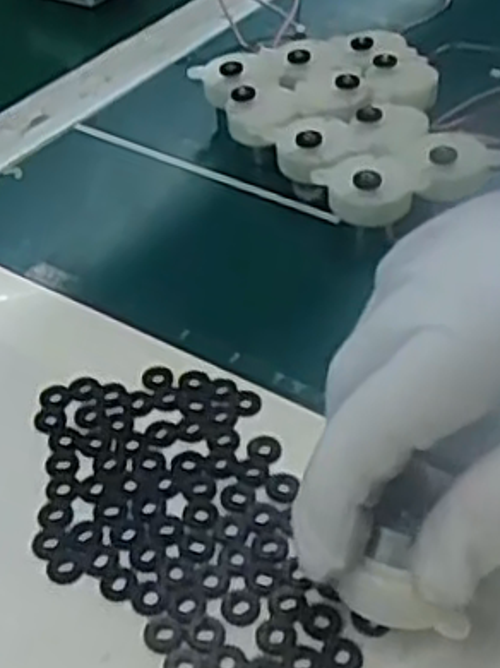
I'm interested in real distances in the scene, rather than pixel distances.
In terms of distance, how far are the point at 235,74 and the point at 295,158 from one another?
6.8 centimetres

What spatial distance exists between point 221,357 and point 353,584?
0.370 ft

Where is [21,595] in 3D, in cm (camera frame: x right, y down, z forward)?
(-6.4, 7.3, 29.8)

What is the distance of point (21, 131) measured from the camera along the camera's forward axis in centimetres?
48.9

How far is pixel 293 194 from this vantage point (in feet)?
1.428

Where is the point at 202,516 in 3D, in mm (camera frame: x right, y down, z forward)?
(-14, 54, 315)

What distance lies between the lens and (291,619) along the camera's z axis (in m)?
0.290

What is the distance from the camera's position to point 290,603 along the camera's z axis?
11.52 inches

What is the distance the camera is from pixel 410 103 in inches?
17.50

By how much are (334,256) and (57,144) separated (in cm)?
15.4

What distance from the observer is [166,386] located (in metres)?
0.356

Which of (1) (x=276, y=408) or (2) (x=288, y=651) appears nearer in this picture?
(2) (x=288, y=651)

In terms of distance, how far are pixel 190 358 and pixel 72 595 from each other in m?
0.099

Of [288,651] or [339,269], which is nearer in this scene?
[288,651]

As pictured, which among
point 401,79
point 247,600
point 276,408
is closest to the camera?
point 247,600

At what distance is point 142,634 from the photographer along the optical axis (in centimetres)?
28.7

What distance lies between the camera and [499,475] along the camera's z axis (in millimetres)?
255

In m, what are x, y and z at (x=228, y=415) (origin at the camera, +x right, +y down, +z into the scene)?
(-0.007, 0.026, 0.345)

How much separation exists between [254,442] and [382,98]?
18.4 cm

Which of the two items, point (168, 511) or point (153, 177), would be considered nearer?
point (168, 511)

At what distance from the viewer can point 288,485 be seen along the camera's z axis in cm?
32.3

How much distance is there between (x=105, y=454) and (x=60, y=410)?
26mm

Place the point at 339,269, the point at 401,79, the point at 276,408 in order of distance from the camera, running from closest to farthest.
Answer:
the point at 276,408
the point at 339,269
the point at 401,79
